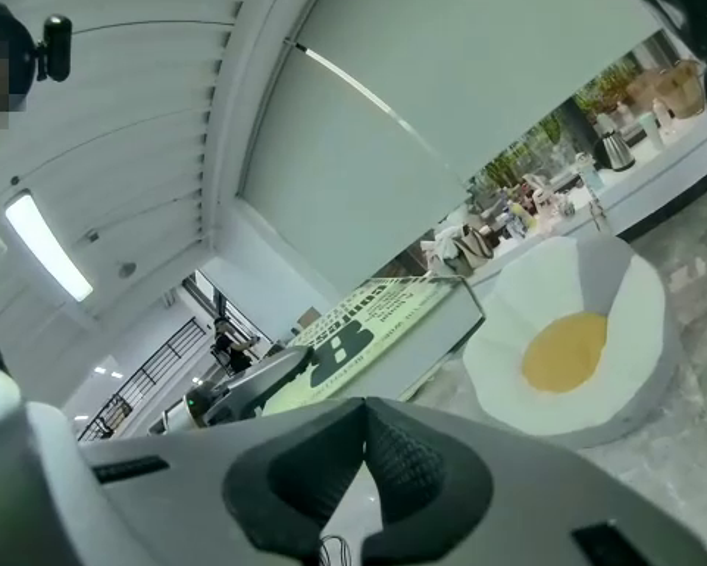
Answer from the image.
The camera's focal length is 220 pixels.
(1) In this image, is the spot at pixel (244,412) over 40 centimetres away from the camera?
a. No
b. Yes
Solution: a.
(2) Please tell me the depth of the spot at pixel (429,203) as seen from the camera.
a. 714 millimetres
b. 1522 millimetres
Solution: b.
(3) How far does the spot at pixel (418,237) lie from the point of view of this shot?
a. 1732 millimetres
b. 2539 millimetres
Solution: a.
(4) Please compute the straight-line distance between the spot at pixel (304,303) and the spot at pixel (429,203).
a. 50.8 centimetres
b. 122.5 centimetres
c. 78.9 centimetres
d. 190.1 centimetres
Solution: d.
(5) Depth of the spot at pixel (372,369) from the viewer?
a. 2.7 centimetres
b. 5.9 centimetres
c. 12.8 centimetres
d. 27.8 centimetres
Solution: c.
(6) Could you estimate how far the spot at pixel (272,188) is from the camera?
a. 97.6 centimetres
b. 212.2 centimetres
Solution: b.
